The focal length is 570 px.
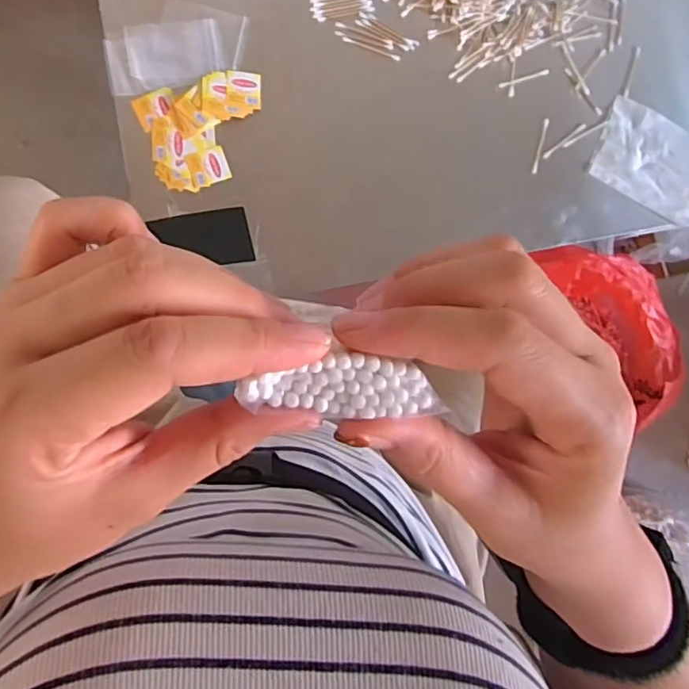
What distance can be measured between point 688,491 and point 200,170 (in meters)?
1.120

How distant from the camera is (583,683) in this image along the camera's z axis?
0.318 m

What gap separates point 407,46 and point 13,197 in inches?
18.55

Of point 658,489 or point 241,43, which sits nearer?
point 241,43

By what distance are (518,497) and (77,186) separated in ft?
3.310

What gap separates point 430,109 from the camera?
64.9 centimetres

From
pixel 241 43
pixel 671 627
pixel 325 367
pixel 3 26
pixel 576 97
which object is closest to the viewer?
pixel 325 367

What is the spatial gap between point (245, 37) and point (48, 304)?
0.573 metres

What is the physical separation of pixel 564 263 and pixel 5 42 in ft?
3.506

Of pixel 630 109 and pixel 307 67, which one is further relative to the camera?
pixel 630 109

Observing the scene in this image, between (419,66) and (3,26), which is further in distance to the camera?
(3,26)

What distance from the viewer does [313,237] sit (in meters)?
0.628

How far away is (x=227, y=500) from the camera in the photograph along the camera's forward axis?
0.363 m

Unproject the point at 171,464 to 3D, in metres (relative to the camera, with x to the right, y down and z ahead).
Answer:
(-0.051, 0.034, 0.172)

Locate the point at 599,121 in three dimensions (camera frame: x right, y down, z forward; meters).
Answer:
(0.309, -0.274, 0.682)

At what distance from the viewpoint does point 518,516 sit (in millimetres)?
199

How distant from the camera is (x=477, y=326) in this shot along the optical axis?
0.544 ft

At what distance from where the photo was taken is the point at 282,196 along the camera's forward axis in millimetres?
620

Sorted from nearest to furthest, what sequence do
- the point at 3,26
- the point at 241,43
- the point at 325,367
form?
the point at 325,367
the point at 241,43
the point at 3,26

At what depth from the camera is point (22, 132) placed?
957 mm

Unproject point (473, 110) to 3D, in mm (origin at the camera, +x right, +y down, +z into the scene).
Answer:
(156, -284, 663)

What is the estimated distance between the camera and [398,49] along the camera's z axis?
2.085 ft

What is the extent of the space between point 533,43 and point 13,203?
0.621 meters
